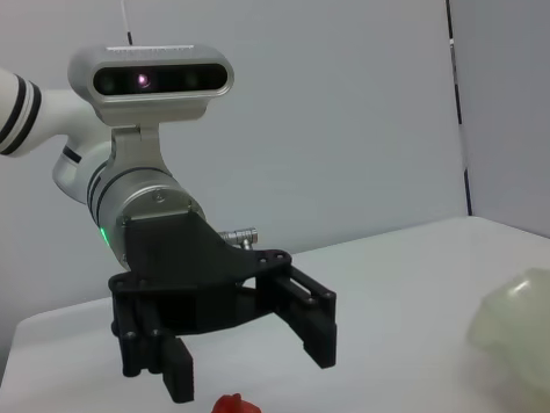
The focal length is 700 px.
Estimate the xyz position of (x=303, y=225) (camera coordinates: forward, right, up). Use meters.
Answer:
(0.913, 0.037, -0.025)

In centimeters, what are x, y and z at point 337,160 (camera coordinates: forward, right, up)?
(90.6, 8.0, 5.9)

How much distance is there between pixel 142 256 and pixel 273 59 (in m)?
0.570

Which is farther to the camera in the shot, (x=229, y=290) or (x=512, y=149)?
(x=512, y=149)

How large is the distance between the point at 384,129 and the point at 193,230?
589mm

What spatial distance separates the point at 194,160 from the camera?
34.07 inches

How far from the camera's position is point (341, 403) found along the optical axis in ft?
1.690

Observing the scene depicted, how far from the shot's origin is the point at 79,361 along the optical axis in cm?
66.5

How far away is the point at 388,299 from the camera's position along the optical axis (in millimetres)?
701

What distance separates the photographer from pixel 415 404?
500 mm

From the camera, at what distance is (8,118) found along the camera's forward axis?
0.499 meters

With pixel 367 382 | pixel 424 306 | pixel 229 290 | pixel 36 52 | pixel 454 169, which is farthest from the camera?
pixel 454 169

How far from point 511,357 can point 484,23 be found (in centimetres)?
50.6

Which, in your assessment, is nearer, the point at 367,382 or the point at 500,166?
the point at 367,382

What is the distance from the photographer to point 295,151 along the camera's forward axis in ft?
2.925

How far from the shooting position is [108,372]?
62.8cm

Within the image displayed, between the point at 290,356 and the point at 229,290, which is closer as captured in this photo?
the point at 229,290

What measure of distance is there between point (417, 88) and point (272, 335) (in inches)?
16.44

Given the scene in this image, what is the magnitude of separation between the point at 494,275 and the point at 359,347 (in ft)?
0.661

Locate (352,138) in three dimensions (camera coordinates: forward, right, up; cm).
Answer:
(90.5, 9.9, 8.8)

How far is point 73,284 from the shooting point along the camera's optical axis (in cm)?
84.4

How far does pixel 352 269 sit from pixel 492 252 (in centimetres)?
15.7

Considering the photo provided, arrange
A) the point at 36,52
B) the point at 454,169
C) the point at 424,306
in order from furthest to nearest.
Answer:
the point at 454,169 → the point at 36,52 → the point at 424,306
